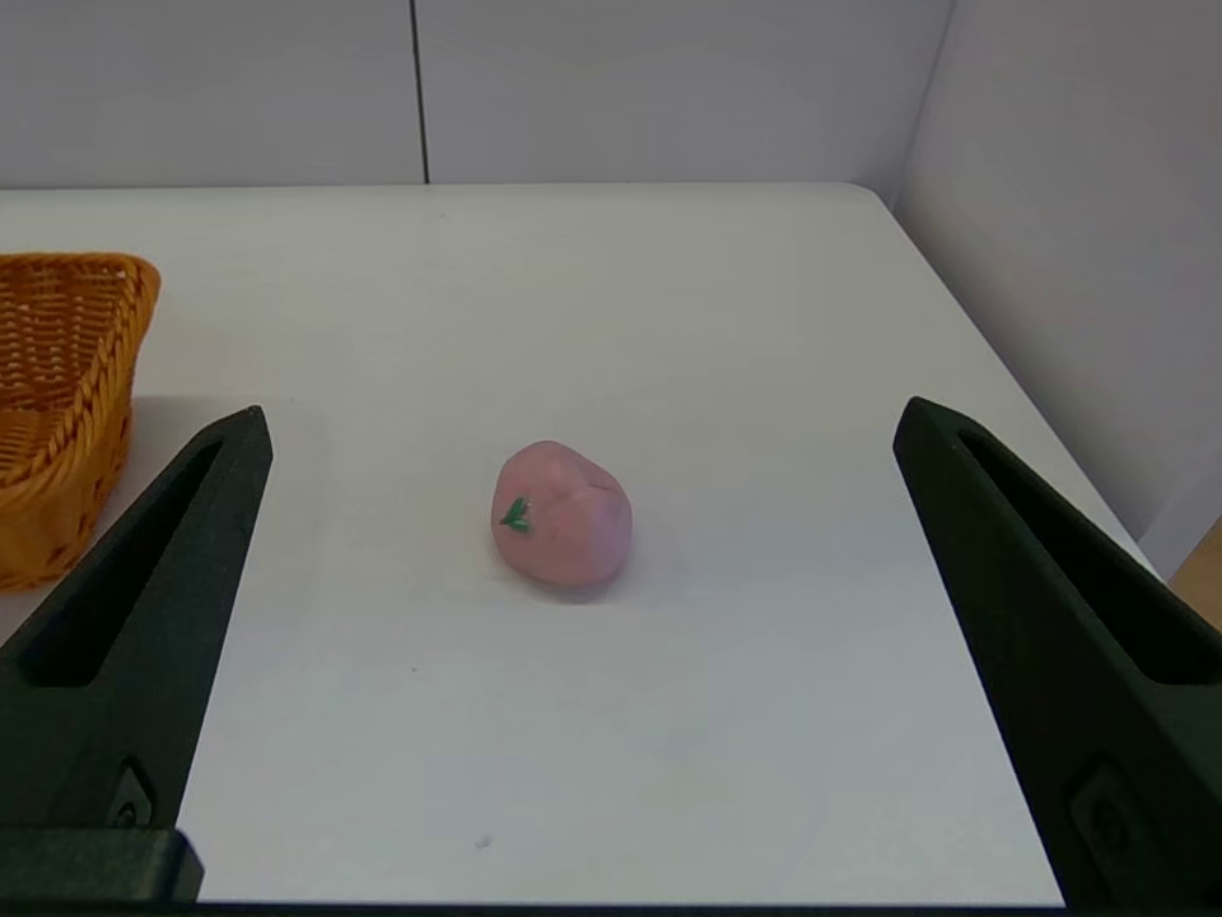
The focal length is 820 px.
<question>Measure the width of the peach from the image.
A) 0.109 m B) 0.059 m</question>
<answer>B</answer>
<question>In this picture, how far from the camera is the peach?
A) 0.307 m B) 0.210 m C) 0.143 m D) 0.098 m</question>
<answer>A</answer>
